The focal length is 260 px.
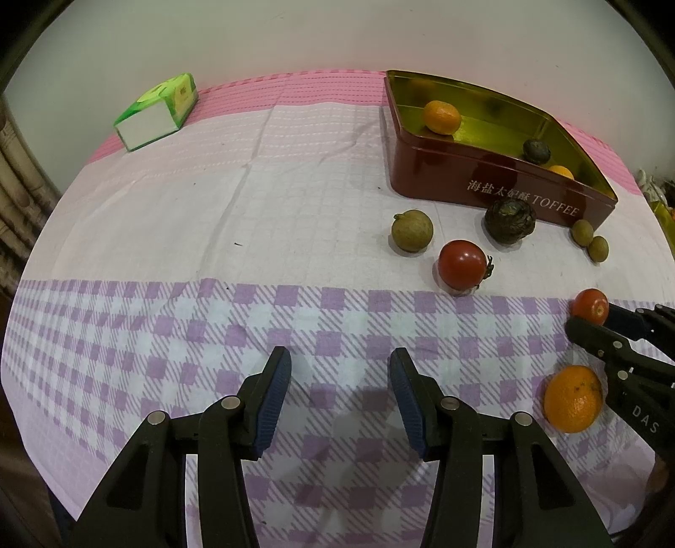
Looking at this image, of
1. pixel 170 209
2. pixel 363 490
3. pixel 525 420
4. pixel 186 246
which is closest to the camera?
pixel 525 420

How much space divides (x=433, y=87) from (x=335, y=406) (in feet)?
1.09

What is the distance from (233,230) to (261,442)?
0.461 ft

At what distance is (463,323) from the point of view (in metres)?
0.13

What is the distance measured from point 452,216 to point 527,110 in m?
0.25

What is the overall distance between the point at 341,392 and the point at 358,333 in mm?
32

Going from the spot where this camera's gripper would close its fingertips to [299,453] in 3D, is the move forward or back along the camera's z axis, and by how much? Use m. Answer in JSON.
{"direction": "back", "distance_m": 0.025}

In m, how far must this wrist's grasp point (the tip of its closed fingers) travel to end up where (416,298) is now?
0.05

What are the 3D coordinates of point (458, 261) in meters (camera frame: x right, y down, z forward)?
(0.064, -0.013, 0.128)

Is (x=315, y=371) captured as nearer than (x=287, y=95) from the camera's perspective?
Yes

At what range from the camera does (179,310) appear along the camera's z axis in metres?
0.14

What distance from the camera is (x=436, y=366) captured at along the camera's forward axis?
12.3cm

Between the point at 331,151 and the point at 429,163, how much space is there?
0.312 feet

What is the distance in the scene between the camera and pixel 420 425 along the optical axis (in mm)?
70

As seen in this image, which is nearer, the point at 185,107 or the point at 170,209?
the point at 170,209

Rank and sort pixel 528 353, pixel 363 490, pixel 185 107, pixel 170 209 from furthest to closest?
pixel 185 107 > pixel 170 209 > pixel 528 353 > pixel 363 490

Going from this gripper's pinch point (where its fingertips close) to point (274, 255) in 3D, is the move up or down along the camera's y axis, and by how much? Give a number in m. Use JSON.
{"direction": "up", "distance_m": 0.053}

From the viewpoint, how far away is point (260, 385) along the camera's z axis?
8.8 cm

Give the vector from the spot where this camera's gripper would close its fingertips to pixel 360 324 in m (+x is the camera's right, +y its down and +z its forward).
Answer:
(0.012, -0.014, 0.005)

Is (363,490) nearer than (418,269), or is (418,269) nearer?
(363,490)

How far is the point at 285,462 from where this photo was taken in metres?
0.10

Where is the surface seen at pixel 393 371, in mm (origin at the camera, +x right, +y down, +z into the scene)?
(25, 39, 113)

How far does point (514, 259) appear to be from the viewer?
0.503 ft

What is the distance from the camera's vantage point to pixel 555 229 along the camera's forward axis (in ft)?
0.55

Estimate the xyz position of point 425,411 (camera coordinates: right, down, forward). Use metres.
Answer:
(0.028, 0.041, 0.074)

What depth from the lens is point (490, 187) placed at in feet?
0.51

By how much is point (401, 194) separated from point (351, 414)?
5.91 inches
